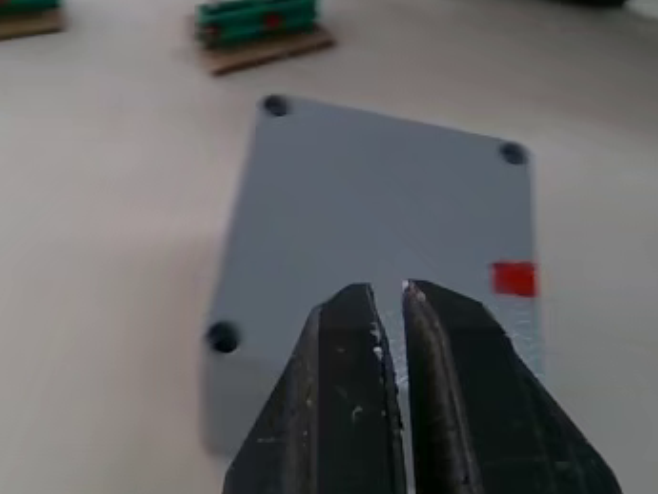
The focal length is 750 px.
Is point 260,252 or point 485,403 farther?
point 260,252

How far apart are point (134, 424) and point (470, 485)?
0.483ft

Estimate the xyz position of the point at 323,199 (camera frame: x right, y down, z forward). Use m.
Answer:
(-0.001, -0.011, 0.177)

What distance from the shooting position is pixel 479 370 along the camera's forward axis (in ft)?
0.237

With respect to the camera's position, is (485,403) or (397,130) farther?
(397,130)

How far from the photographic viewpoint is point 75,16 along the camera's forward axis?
27.7 centimetres

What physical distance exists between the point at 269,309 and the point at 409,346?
73 mm

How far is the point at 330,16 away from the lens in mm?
298

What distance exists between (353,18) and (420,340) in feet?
0.790

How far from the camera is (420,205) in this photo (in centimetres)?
18.0

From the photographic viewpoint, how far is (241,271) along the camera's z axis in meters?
0.163

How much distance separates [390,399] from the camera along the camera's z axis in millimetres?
71

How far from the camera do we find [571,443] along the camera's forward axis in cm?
6.7

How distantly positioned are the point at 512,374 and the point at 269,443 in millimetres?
24

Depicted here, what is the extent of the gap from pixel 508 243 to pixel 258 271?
0.059m

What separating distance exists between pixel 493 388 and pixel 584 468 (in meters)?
0.011

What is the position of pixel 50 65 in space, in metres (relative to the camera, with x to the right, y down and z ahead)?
(-0.097, -0.063, 0.260)

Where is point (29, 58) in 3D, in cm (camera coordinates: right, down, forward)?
(-10.4, -6.6, 26.0)

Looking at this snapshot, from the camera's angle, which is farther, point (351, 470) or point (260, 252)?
point (260, 252)

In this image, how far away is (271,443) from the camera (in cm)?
6.9

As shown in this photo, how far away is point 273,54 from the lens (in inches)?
10.75
